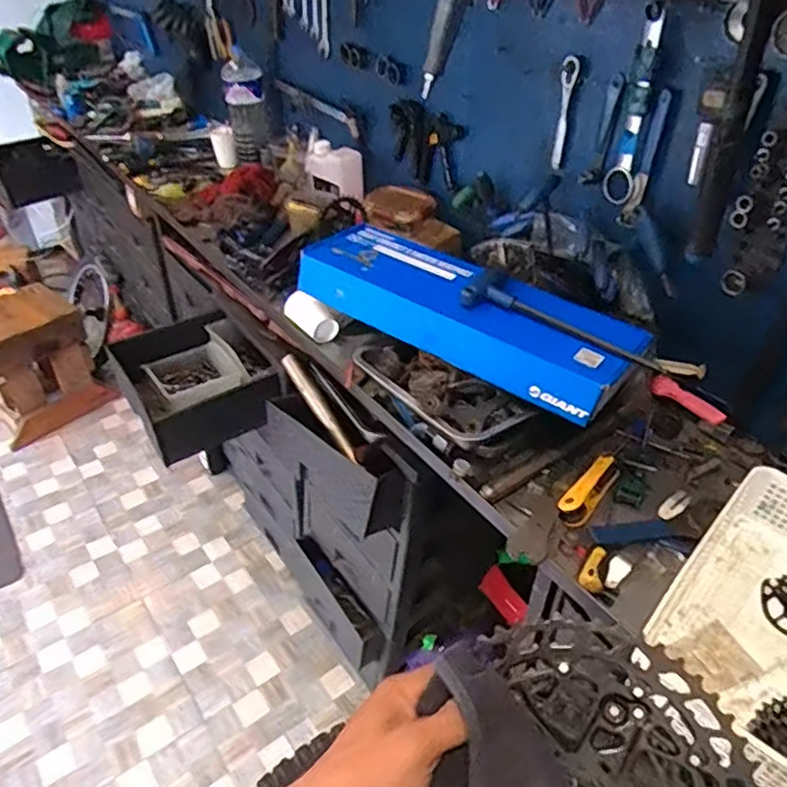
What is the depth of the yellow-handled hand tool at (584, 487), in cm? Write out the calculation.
Edges: (616, 459), (562, 522)
Real span across the line of sight ≈ 11.2 cm
Span in pixels = √((616 - 562)² + (522 - 459)²) = 83 px
Focal length ≈ 640 px
Depth = focal length × real span / span in pixels = 640 × 11.2 / 83 = 86.4 cm
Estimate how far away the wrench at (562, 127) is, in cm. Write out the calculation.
Edges: (572, 54), (557, 174)
Real span across the line of sight ≈ 19.3 cm
Span in pixels = √((572 - 557)² + (174 - 54)²) = 121 px
Depth = focal length × real span / span in pixels = 640 × 19.3 / 121 = 102.1 cm
